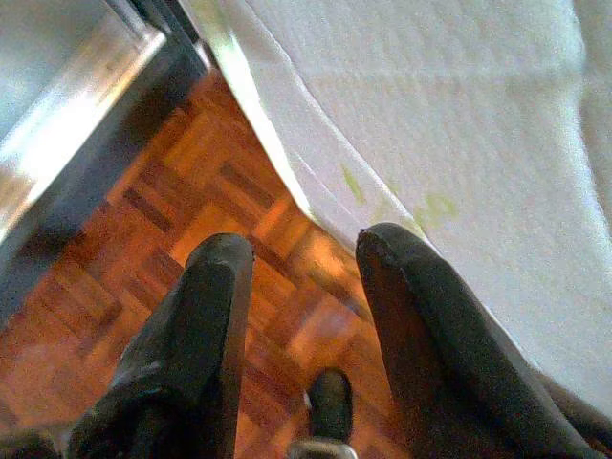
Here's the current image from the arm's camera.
From the camera, how far is the quilted mattress at (450, 125)? Use a full sentence.
Answer: The distance between the camera and the quilted mattress at (450, 125) comes out to 13.9 cm.
What is the direct line distance between the parquet at (163, 201) and the point at (426, 197)? Use a full sentence.
Answer: The parquet at (163, 201) and the point at (426, 197) are 68.6 cm apart.
From this vantage point, how far off is the parquet at (163, 201)? Use a full sentence.
Answer: The parquet at (163, 201) appears at a camera distance of 79.0 cm.
Answer this for the image: the point at (402, 28) closer to the camera than the point at (152, 192)?
Answer: Yes.
Can you tell if the point at (122, 189) is more than 50 cm away from the camera?
Answer: Yes.
